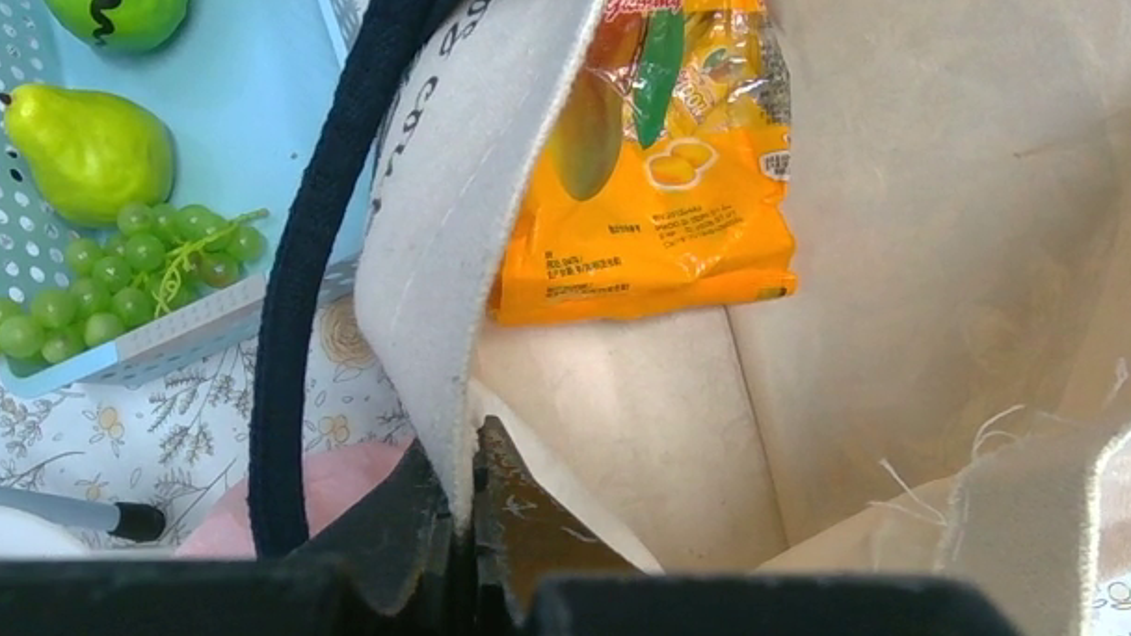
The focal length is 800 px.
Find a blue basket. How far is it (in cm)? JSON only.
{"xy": [244, 99], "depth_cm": 45.5}
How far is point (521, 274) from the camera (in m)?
0.304
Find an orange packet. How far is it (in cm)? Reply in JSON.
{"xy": [653, 153], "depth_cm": 33.2}
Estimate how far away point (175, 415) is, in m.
0.437
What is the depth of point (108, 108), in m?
0.408
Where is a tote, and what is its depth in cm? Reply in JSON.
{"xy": [988, 99], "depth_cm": 29.1}
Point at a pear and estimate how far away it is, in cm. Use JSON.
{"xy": [86, 149], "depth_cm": 39.7}
